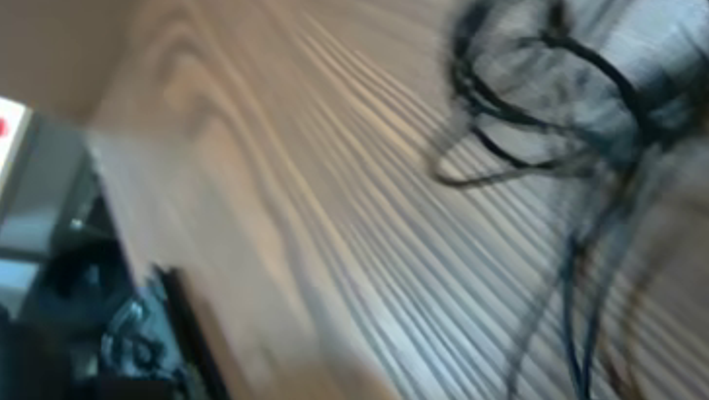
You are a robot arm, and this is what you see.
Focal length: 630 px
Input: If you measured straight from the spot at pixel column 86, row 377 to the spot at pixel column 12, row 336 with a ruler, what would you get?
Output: approx. 0.048 m
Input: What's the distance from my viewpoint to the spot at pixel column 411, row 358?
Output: approx. 0.303 m
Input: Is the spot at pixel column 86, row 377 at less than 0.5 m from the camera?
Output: yes
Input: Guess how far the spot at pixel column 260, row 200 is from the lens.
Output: approx. 0.450 m
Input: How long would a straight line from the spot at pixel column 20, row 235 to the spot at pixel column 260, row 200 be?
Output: approx. 1.997 m
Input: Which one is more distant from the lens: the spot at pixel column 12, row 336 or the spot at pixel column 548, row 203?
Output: the spot at pixel column 12, row 336
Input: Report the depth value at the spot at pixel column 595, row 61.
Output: approx. 0.258 m
